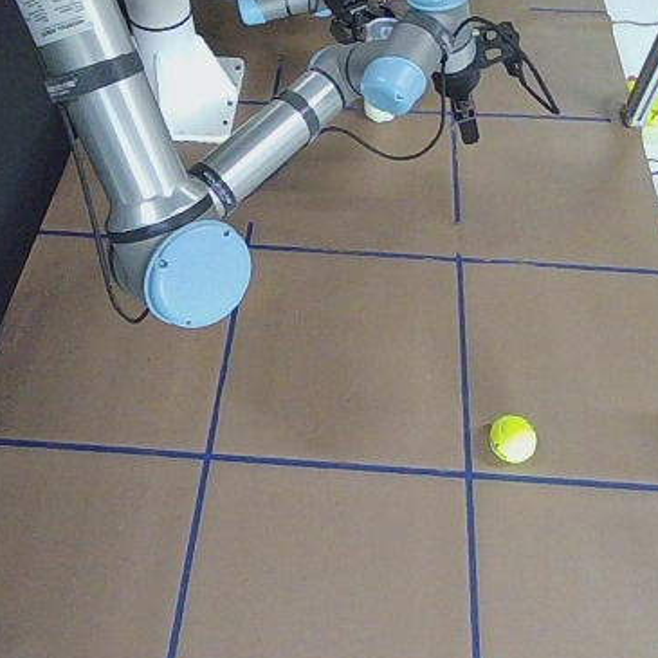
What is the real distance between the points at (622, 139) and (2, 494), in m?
1.331
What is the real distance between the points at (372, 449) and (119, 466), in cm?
38.5
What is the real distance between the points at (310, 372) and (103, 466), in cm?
34.8
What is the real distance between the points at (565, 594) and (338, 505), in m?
0.332
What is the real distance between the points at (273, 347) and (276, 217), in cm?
28.8
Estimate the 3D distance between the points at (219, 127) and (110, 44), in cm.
82.2
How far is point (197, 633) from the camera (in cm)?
88.5
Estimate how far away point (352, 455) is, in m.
1.022
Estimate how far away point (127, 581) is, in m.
0.920
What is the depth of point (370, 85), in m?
0.853
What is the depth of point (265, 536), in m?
0.955
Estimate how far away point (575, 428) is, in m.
1.052
